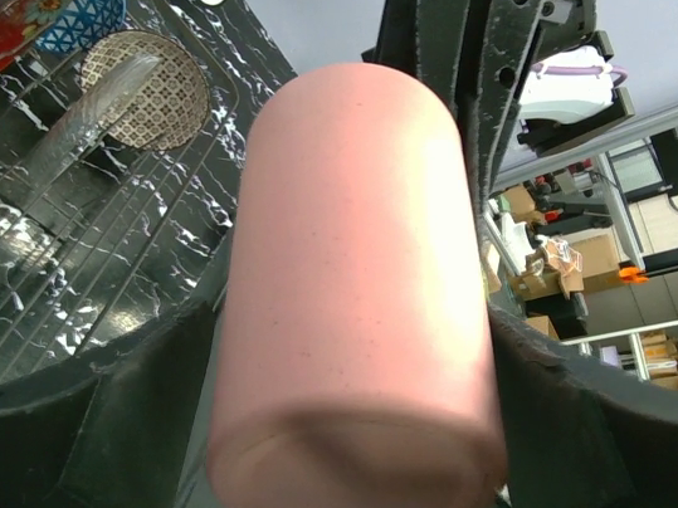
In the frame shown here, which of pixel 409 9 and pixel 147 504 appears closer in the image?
pixel 147 504

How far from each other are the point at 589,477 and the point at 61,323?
0.440 m

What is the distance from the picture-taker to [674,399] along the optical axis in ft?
0.245

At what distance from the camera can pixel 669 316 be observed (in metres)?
4.049

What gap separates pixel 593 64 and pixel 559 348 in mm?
439

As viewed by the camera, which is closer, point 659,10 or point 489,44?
point 489,44

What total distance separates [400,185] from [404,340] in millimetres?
43

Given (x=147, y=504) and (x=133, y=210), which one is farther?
(x=133, y=210)

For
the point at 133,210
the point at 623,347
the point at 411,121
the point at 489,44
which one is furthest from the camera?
the point at 623,347

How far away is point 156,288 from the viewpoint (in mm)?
507

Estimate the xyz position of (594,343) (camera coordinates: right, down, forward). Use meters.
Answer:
(2.220, 0.782, 4.206)

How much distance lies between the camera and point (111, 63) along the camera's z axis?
0.451m

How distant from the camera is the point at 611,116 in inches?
18.61

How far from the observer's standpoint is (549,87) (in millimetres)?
411

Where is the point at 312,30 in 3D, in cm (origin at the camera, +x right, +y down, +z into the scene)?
(-4.7, -39.6, 86.0)

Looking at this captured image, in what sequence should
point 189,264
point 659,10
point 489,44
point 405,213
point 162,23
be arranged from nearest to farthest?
point 405,213 < point 489,44 < point 189,264 < point 162,23 < point 659,10

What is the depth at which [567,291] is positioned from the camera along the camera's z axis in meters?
4.228

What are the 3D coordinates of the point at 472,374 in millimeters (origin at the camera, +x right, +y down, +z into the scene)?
(26, 23, 95)

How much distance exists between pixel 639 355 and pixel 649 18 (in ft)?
12.771

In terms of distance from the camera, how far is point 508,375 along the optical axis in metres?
0.115

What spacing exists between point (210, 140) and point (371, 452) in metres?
0.601

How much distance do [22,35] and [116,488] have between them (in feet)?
1.537

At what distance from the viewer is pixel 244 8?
79.3 cm
